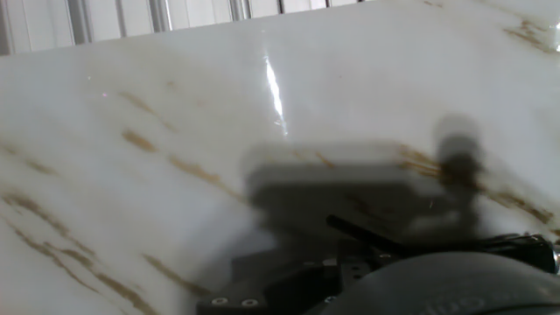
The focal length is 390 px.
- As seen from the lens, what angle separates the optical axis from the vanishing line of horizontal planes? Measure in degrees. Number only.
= 86
